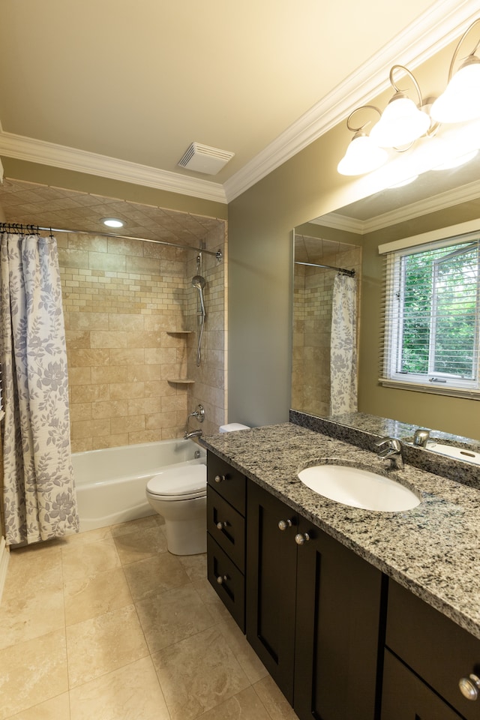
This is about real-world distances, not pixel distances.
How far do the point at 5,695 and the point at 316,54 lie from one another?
275cm

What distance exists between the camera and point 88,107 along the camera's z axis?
5.46ft

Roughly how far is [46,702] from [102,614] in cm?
41

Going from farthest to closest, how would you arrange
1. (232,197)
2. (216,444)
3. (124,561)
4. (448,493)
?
(232,197) → (124,561) → (216,444) → (448,493)

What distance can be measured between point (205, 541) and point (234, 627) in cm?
60

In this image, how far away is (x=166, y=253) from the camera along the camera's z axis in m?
3.29

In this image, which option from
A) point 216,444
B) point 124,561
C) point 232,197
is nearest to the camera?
point 216,444

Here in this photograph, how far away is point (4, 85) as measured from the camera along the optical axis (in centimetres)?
151

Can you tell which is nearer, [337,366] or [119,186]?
[337,366]

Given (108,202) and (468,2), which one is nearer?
(468,2)

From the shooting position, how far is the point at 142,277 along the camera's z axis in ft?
10.5

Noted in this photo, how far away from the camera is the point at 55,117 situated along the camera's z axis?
67.9 inches

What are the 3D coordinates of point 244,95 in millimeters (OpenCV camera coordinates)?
(19, -1221, 1575)

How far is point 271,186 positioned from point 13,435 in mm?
2194

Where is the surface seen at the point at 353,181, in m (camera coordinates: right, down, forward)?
(0.52, -0.82, 1.55)

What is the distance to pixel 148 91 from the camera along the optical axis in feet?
5.11

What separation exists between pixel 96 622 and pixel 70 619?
0.45ft

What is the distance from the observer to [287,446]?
5.02ft

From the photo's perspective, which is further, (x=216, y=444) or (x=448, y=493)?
(x=216, y=444)

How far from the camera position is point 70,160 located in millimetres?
2047

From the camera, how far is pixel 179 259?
3355 mm

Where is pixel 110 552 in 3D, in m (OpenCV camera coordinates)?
(-0.82, 1.23, 2.17)

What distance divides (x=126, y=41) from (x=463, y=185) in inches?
53.5
